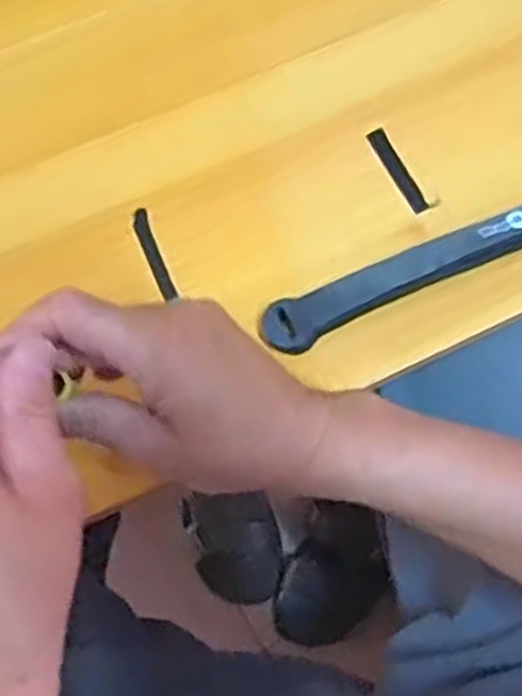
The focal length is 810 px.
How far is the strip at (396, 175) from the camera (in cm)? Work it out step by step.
Edge pixels: (372, 130), (425, 213)
True span ≈ 6.0 cm
Span in pixels = √((425 - 372)² + (213 - 130)²) = 98 px
Depth = focal length × true span / span in pixels = 810 × 6.0 / 98 = 49.6 cm
